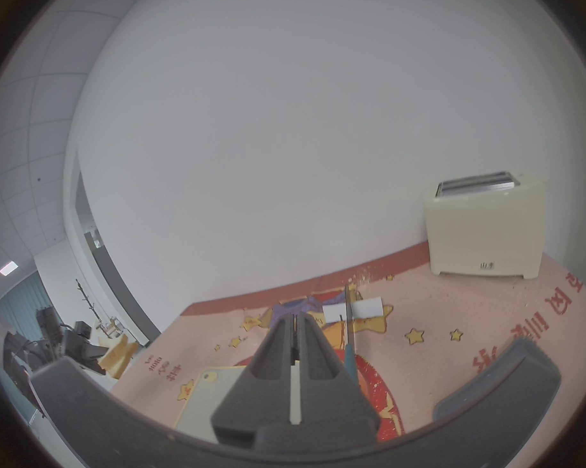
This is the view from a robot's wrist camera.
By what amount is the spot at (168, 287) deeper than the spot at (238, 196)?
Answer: 291 millimeters
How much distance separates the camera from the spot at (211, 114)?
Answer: 399 millimeters
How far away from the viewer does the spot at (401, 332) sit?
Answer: 215 millimeters
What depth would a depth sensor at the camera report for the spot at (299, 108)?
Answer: 348 millimeters
